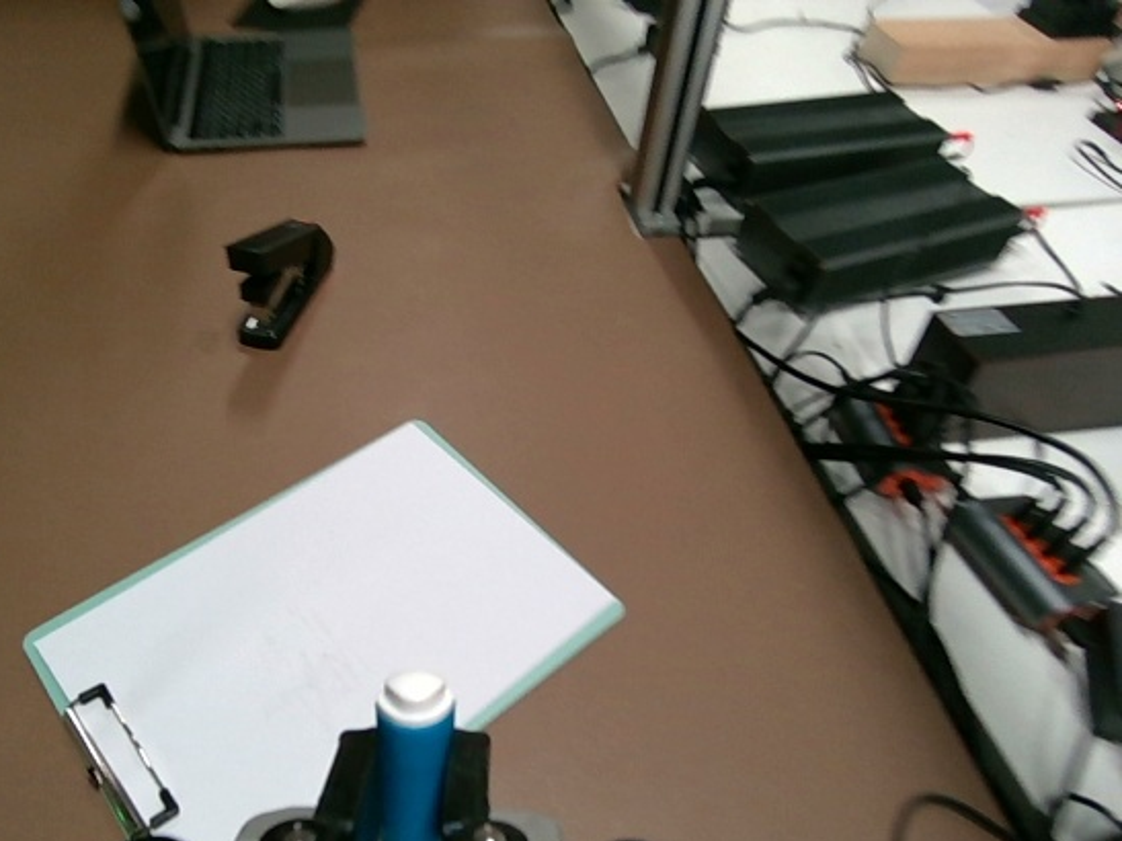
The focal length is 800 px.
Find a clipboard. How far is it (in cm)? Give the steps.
Position in the image: (208, 682)
Edges: (88, 772), (535, 524)
Size in the image = sqrt((535 - 88)**2 + (772 - 524)**2) = 511 px
Real size ~ 31.0 cm
Depth = focal length * real size / size in the image = 800 * 31.0 / 511 = 48.5 cm
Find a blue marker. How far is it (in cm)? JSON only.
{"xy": [417, 706], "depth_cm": 14.6}
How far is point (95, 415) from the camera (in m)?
0.610
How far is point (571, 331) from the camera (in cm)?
69.6
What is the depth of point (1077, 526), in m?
0.534
